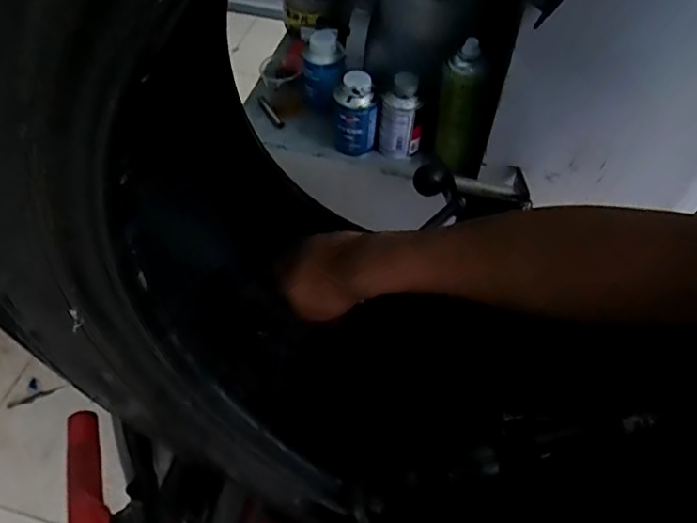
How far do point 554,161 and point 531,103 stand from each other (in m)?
0.082

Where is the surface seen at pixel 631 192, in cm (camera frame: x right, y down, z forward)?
(34.4, -8.4, 69.4)

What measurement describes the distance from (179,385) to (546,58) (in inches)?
21.87

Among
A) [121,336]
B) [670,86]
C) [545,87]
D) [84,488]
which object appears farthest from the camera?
[545,87]

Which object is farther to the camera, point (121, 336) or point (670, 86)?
point (670, 86)

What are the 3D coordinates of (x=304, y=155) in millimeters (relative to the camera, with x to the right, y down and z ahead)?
(-65, -158, 856)

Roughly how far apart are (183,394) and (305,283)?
13.9cm

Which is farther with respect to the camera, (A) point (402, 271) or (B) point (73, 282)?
(A) point (402, 271)

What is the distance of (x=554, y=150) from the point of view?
0.735 meters

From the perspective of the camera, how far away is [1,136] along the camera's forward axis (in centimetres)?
20.9

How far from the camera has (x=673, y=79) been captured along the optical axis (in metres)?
0.608

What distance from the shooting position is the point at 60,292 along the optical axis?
0.292 metres

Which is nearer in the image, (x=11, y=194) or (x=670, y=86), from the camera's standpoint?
(x=11, y=194)

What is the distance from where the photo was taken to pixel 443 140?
795mm

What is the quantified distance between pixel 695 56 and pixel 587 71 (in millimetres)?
113

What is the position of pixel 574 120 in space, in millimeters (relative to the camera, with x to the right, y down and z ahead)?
(277, -172, 700)

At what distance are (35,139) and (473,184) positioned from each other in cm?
54.8

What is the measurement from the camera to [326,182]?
2.821 ft

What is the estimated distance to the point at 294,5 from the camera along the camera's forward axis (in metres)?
0.971

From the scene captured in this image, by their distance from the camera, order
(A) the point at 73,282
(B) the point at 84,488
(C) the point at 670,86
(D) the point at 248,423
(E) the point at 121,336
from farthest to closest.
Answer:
(C) the point at 670,86, (B) the point at 84,488, (D) the point at 248,423, (E) the point at 121,336, (A) the point at 73,282

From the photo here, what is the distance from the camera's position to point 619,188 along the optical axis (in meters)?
0.702

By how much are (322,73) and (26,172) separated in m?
0.668

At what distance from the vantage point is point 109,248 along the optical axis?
0.285m
